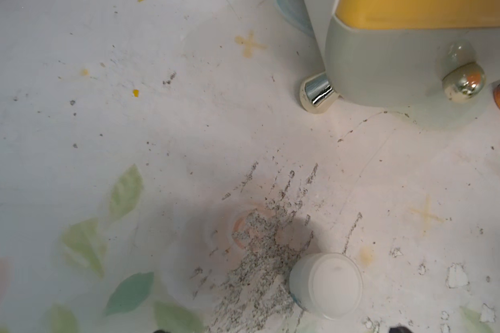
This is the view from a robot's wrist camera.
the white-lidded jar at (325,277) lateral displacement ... right: 2.4 cm
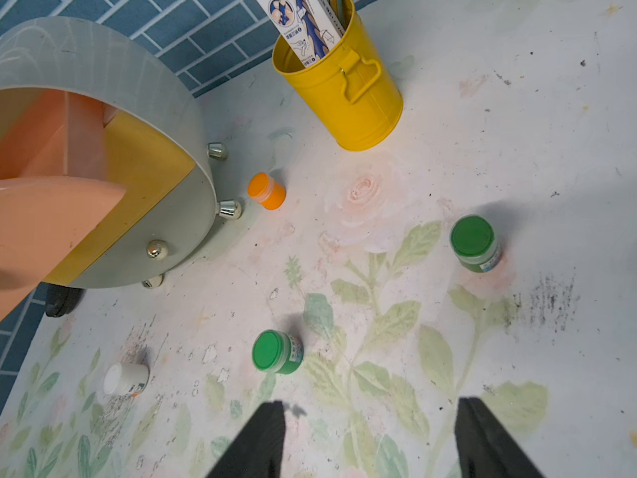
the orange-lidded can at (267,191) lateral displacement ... left: 11.5 cm
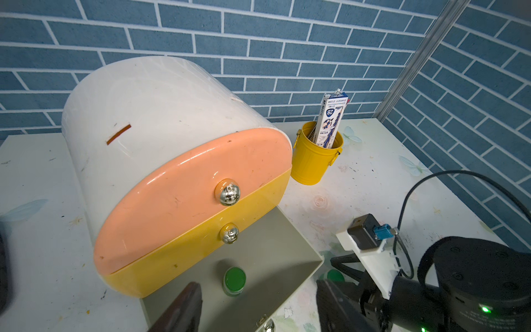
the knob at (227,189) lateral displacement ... left: 2.8 cm
